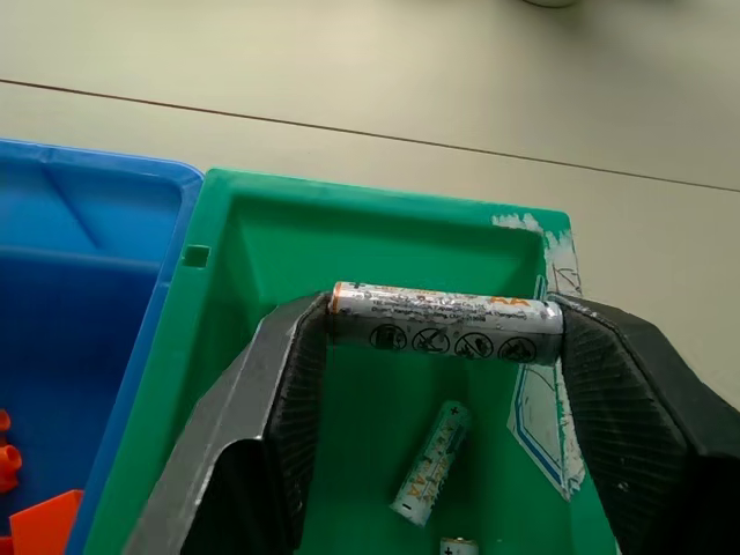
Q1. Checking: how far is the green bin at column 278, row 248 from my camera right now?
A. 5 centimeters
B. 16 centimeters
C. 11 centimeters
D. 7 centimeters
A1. B. 16 centimeters

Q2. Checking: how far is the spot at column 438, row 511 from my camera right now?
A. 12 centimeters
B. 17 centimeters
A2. B. 17 centimeters

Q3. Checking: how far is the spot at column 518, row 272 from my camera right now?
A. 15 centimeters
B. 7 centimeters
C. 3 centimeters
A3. A. 15 centimeters

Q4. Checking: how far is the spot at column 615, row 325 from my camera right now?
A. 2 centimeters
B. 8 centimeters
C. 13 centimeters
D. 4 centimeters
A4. B. 8 centimeters

